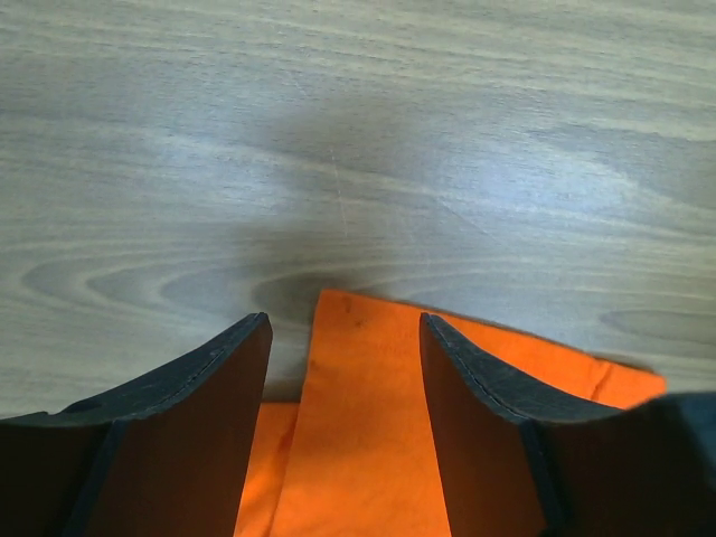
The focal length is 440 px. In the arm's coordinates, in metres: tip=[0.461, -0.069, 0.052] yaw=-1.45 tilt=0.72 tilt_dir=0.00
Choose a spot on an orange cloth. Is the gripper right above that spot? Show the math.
Orange cloth: pixel (358, 425)
Where the gripper would land: (339, 302)
Error right in the image ≈ 0.006 m
Error up in the image ≈ -0.052 m
Image right, in the arm's axes = (cos(yaw), sin(yaw)) = (cos(-1.45), sin(-1.45)) = (0.121, -0.993)
Image up, in the arm's axes = (-sin(yaw), cos(yaw)) = (0.993, 0.121)
Move = error right × image right + error up × image up = 0.006 × (0.121, -0.993) + (-0.052) × (0.993, 0.121) = (-0.051, -0.012) m
Goal = tip + move = (0.461, -0.069) + (-0.051, -0.012) = (0.410, -0.081) m
Distance to move = √((-0.051)² + (-0.012)²) = 0.052 m
Lined up (within 0.02 m)? 0.052 ≥ 0.02, so no
